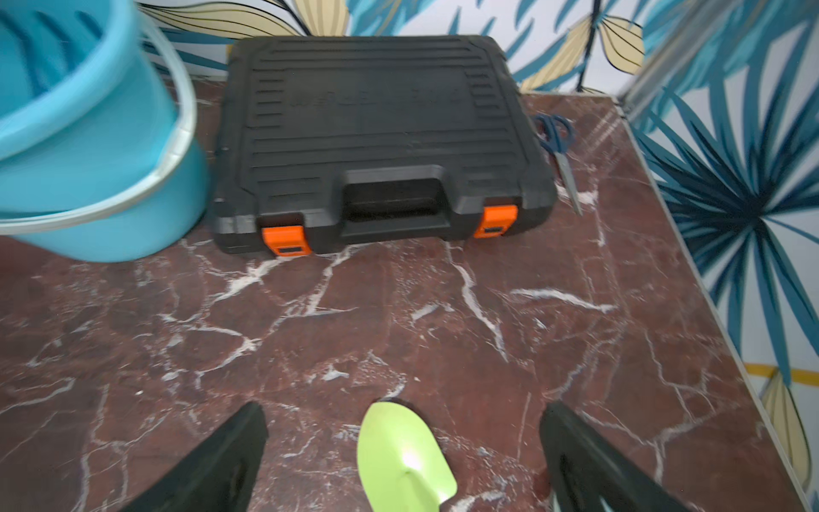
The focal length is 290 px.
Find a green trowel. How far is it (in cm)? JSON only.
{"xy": [408, 481], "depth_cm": 25.9}
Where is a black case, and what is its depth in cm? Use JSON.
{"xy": [376, 135], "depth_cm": 32.0}
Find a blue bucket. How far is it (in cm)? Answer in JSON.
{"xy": [103, 169], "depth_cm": 21.7}
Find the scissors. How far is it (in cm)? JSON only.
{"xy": [556, 143], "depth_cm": 43.2}
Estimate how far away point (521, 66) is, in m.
0.483
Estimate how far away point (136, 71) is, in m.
0.215
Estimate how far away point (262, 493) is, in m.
0.251
